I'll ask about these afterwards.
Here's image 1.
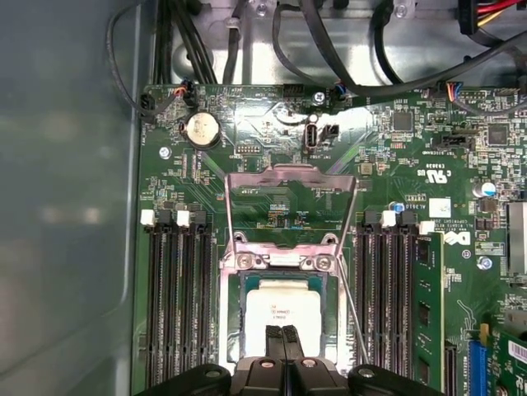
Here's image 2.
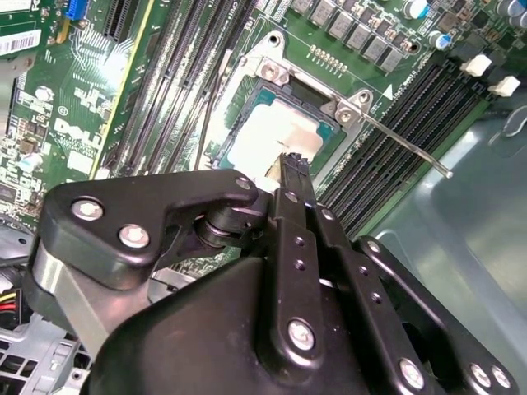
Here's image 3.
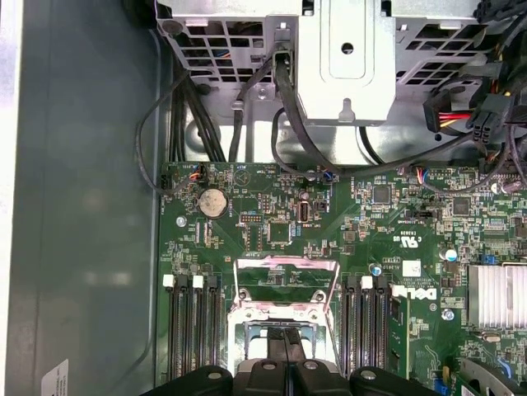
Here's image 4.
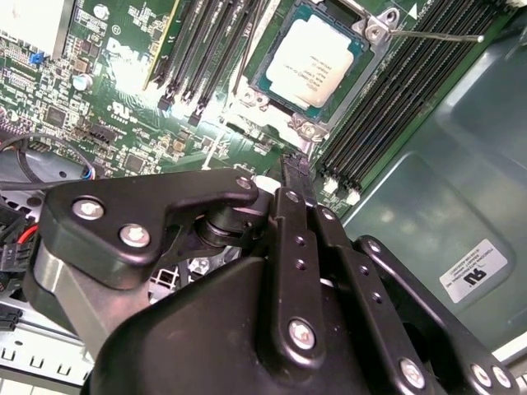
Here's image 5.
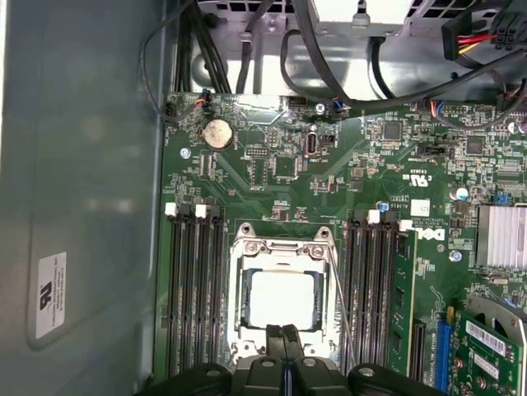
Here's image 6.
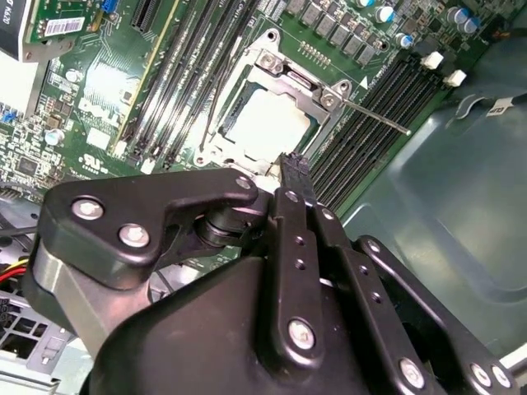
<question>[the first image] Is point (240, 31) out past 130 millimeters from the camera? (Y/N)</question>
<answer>Y</answer>
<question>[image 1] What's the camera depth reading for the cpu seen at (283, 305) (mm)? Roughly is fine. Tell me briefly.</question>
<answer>Looks like 186 millimeters.</answer>
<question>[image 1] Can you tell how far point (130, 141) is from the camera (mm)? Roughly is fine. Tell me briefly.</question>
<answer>Maybe 196 millimeters.</answer>
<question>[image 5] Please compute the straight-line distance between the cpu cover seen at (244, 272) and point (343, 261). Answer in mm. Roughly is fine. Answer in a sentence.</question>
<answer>They're about 70 millimeters apart.</answer>
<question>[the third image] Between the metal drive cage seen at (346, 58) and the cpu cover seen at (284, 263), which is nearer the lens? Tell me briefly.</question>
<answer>Going with the metal drive cage.</answer>
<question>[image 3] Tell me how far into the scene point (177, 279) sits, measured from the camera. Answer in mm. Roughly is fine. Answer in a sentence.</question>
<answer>The depth is 222 millimeters.</answer>
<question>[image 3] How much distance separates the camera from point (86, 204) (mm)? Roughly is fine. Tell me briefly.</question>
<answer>Depth: 149 millimeters.</answer>
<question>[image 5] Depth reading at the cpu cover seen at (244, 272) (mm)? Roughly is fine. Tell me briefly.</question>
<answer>229 millimeters or so.</answer>
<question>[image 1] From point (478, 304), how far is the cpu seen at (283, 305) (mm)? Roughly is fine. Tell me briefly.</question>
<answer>Roughly 117 millimeters in a straight line.</answer>
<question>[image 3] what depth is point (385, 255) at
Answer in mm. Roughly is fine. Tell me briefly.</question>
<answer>About 236 millimeters from the camera.</answer>
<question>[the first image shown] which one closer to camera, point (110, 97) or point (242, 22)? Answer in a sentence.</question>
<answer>That's point (110, 97).</answer>
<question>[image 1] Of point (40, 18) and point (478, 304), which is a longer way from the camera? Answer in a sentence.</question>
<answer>Point (478, 304), it's more distant.</answer>
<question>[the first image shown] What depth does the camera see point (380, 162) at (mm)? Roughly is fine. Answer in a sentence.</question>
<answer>It's 199 millimeters away.</answer>
